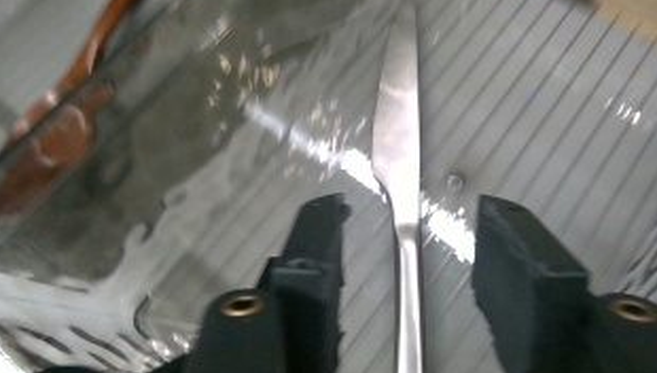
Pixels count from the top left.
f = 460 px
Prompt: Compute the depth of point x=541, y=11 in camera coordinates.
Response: I'd say 0.218 m.

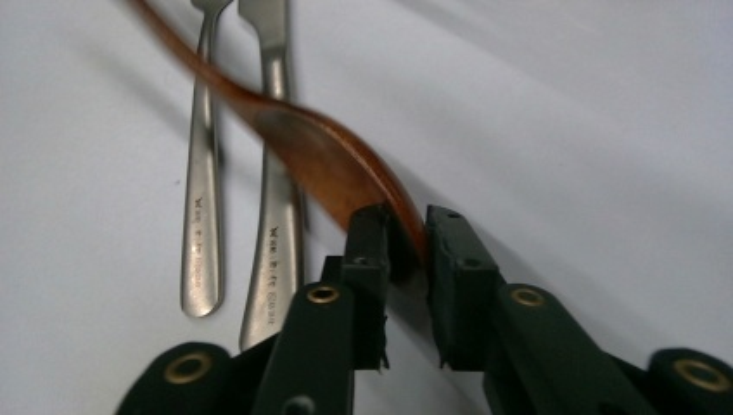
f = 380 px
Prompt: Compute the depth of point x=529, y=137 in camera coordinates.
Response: I'd say 0.126 m.

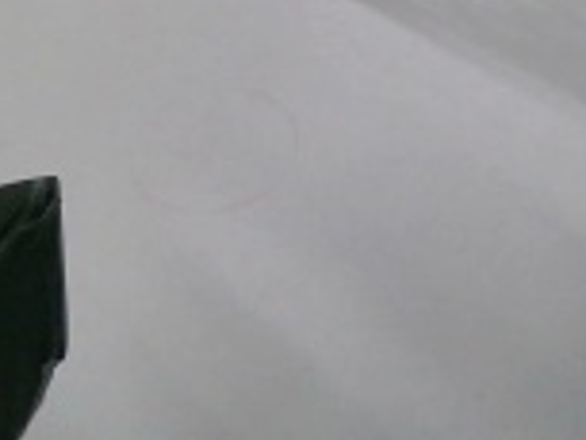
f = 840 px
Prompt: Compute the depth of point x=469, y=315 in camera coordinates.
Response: I'd say 0.157 m.

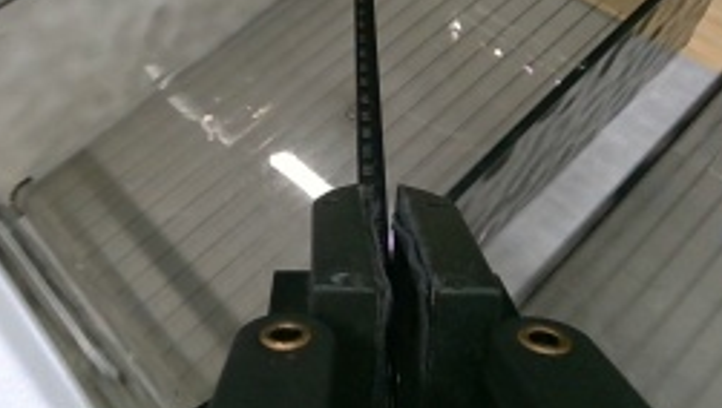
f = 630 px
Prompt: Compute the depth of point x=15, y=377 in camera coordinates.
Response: I'd say 0.215 m.

